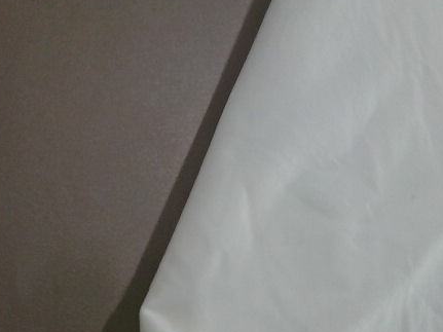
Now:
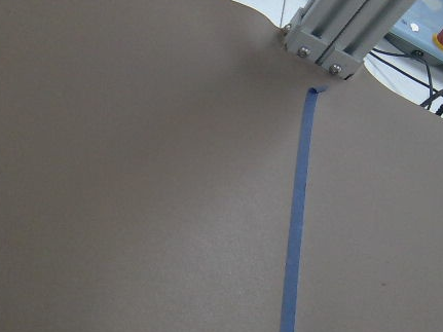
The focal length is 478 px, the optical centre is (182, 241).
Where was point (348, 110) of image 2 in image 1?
out of view
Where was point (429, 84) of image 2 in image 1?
out of view
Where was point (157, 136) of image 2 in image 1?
out of view
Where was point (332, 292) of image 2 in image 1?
out of view
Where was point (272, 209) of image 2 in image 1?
out of view
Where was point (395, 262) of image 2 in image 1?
out of view
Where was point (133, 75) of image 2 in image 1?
out of view
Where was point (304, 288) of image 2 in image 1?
out of view
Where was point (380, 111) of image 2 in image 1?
out of view
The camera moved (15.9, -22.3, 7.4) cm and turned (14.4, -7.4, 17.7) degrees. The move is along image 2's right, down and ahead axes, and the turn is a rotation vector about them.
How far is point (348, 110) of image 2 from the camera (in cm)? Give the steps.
Match in image 1: out of view, so can't triangulate
Estimated depth ≈ 41.5 cm
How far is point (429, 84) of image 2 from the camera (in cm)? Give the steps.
Match in image 1: out of view, so can't triangulate
Estimated depth ≈ 66.6 cm
